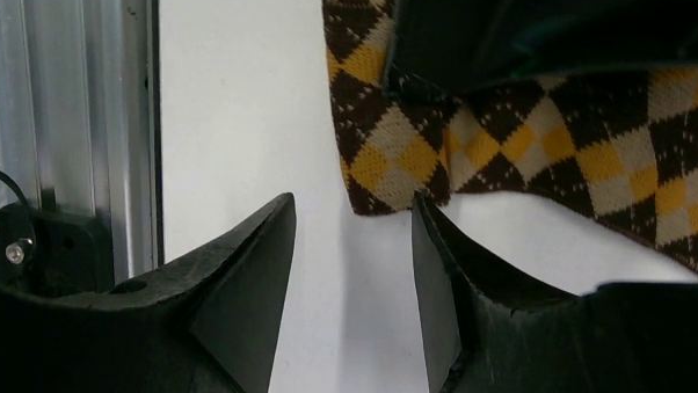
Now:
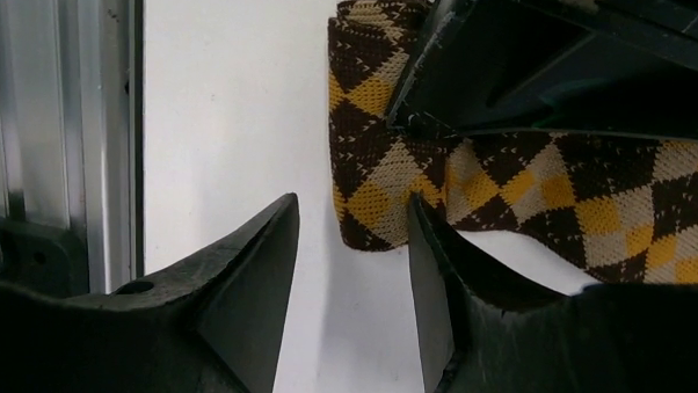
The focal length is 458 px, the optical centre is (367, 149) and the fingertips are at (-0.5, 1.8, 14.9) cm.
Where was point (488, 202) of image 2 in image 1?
[491, 160]
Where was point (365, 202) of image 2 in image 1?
[365, 165]
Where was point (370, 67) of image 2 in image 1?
[359, 36]
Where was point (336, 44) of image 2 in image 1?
[329, 19]
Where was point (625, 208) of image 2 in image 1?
[625, 150]
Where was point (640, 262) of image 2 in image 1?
[650, 207]
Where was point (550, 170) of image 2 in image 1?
[547, 124]
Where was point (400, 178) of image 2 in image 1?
[397, 139]
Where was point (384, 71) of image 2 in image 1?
[372, 38]
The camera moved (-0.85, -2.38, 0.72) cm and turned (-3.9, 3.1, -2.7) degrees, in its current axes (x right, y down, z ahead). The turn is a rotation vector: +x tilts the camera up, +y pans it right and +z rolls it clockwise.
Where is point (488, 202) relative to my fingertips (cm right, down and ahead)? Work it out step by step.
In image 1: (491, 160)
Lens distortion: small
Corrected for the turn = (491, 160) rotated by (3.9, -3.1, 2.7) degrees = (465, 134)
Disparity in y = 134 − 202 = -68 px
Pixels from centre = 134 − 149 = -15 px
Depth = (focal length × move down − pixels from centre × move ahead) / disparity = (458 × (-2.38) − (-15) × 0.72) / (-68) = (-1090.04 − (-10.8)) / (-68) = -1079.24 / (-68) = 15.9 cm
Right of the camera = (x − centre x) × depth / focal length = (488 − 367) × 15.9 / 458 = 4.2 cm
Down from the camera = (y − centre y) × depth / focal length = (202 − 149) × 15.9 / 458 = 1.8 cm
Offset = (right, down, depth) − fingertips = (4.2, 1.8, 15.9) − (-0.5, 1.8, 14.9) = (4.7, 0.0, 1.0) cm
Is that point where the fingertips would close? maybe
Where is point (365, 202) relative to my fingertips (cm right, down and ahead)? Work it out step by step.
In image 1: (365, 165)
Lens distortion: small
Corrected for the turn = (365, 165) rotated by (3.9, -3.1, 2.7) degrees = (340, 133)
Disparity in y = 133 − 202 = -69 px
Pixels from centre = 133 − 149 = -16 px
Depth = (focal length × move down − pixels from centre × move ahead) / disparity = (458 × (-2.38) − (-16) × 0.72) / (-69) = (-1090.04 − (-11.52)) / (-69) = -1078.52 / (-69) = 15.6 cm
Right of the camera = (x − centre x) × depth / focal length = (365 − 367) × 15.6 / 458 = -0.1 cm
Down from the camera = (y − centre y) × depth / focal length = (202 − 149) × 15.6 / 458 = 1.8 cm
Offset = (right, down, depth) − fingertips = (-0.1, 1.8, 15.6) − (-0.5, 1.8, 14.9) = (0.4, 0.0, 0.7) cm
Is that point where the fingertips would close? maybe
